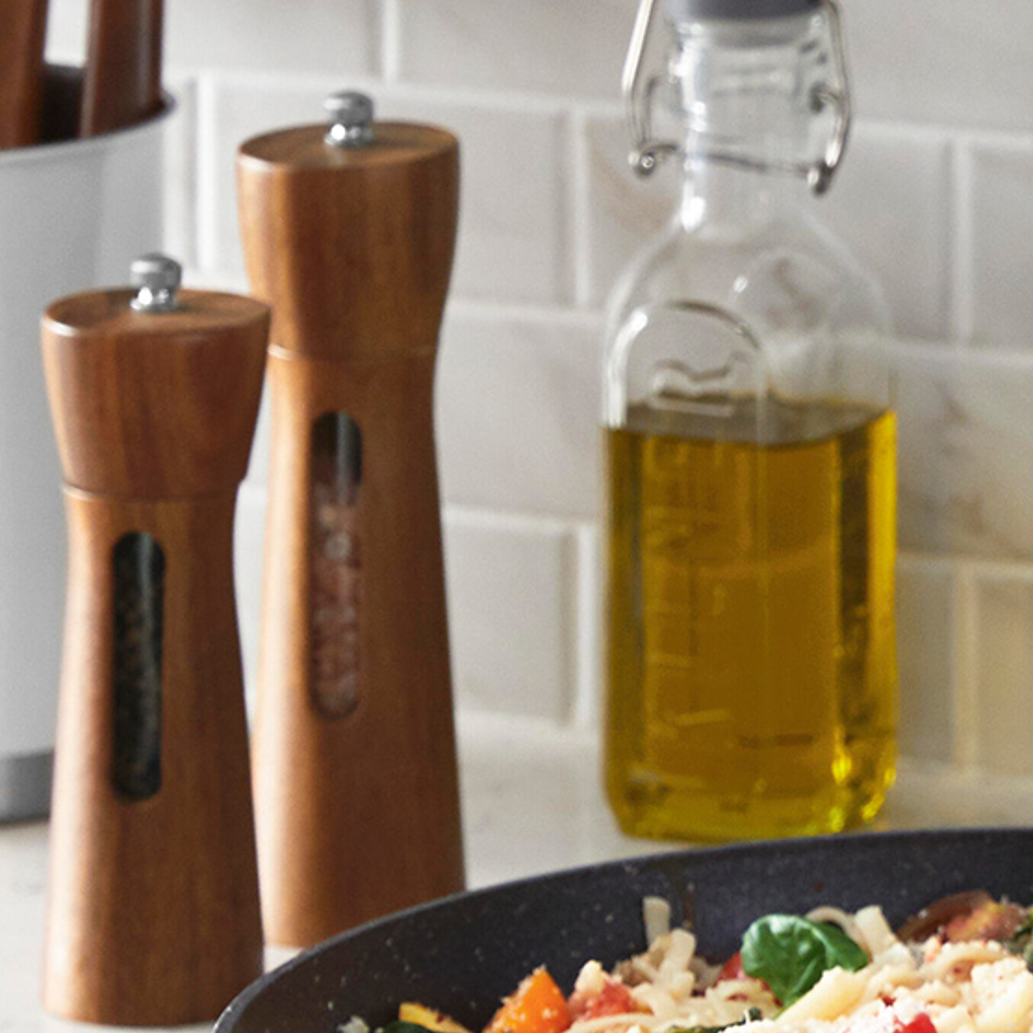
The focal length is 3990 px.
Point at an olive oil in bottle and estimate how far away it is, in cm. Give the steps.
Location: (748, 616)
Endpoints: (740, 837), (755, 403)
Apparent size = sqrt((755 - 740)^2 + (837 - 403)^2) = 434 px
True size ≈ 11.3 cm
Depth = focal length * true size / apparent size = 3990 * 11.3 / 434 = 103.9 cm
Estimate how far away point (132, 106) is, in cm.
106.4
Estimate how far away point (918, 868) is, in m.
0.890
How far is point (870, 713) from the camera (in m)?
1.059
